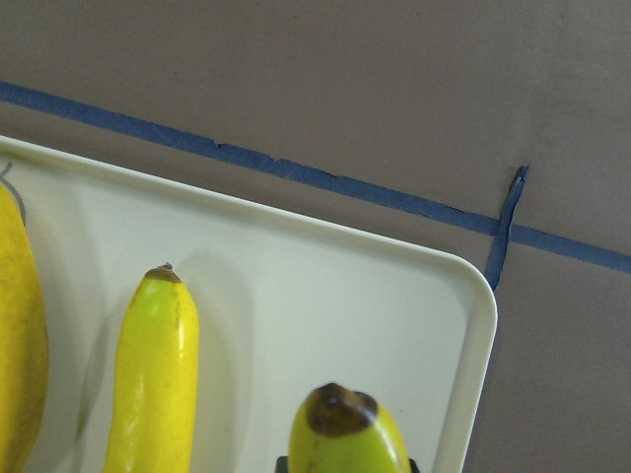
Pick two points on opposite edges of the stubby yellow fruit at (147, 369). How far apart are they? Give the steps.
Actual size ≈ 3.6 cm
Edges: (116, 366), (196, 375)
Apparent size = √((196 - 116)² + (375 - 366)²) = 81 px
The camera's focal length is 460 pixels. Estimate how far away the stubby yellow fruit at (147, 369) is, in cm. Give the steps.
Distance from the camera = focal length × actual size / apparent size = 460 × 3.6 / 81 = 20.4 cm
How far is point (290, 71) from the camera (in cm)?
24.9
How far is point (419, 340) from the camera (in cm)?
25.3
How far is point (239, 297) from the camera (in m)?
0.244
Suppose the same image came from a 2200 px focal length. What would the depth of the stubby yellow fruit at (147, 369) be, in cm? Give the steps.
Distance from the camera = focal length × actual size / apparent size = 2200 × 3.6 / 81 = 97.8 cm
